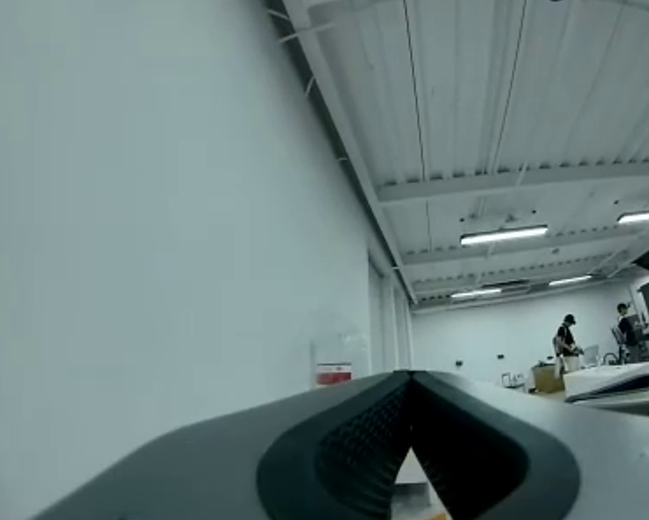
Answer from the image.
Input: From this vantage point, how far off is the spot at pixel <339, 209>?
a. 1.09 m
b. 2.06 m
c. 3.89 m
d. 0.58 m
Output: b. 2.06 m
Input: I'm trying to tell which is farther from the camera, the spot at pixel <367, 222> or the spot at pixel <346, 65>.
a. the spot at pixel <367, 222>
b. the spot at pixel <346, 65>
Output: a. the spot at pixel <367, 222>
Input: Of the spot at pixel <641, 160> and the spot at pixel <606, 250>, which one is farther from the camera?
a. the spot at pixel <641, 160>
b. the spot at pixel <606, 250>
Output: b. the spot at pixel <606, 250>
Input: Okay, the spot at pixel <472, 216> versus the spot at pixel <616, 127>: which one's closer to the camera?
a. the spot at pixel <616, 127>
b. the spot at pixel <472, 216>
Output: a. the spot at pixel <616, 127>
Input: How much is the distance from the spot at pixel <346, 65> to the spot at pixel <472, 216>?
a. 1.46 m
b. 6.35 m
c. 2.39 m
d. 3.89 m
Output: c. 2.39 m
